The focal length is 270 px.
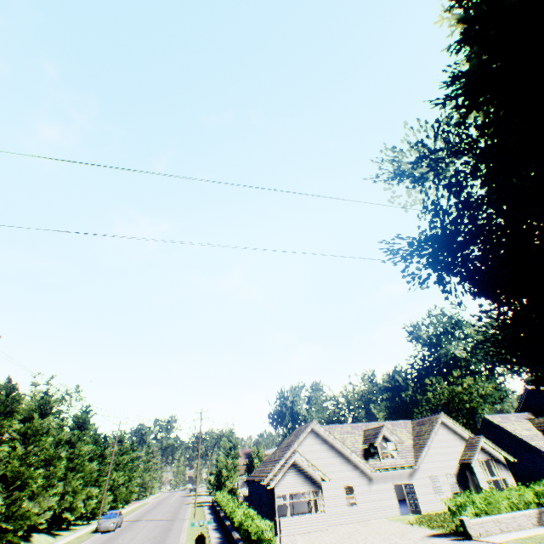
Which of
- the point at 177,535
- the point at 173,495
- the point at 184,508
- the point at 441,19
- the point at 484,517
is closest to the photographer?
the point at 441,19

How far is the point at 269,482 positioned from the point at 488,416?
108 ft

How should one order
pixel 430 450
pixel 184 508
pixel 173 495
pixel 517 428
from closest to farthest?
pixel 430 450 → pixel 517 428 → pixel 184 508 → pixel 173 495

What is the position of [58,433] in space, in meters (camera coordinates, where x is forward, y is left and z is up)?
(28.33, 22.26, -16.86)

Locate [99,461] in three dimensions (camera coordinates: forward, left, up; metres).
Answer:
(40.16, 25.41, -27.92)

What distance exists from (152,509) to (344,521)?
4145cm

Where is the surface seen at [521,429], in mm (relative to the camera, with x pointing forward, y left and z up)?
(34188, -31356, -19818)

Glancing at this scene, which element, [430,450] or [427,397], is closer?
[430,450]

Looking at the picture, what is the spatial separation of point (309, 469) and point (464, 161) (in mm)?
25893

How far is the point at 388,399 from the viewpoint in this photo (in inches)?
3137

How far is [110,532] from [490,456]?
1603 inches

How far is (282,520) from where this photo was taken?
69.9ft

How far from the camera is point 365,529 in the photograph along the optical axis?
20547 mm

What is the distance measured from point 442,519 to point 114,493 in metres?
51.6

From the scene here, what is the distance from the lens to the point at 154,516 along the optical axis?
38.4 meters

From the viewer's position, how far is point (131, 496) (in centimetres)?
5834

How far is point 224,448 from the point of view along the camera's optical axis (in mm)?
73000

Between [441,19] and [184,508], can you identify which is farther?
[184,508]

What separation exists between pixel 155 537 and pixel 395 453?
23896 millimetres

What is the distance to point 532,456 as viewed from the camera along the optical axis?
31594 mm

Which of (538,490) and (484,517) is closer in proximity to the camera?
(484,517)

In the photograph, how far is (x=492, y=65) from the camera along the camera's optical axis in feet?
12.0

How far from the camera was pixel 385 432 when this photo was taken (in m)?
28.2
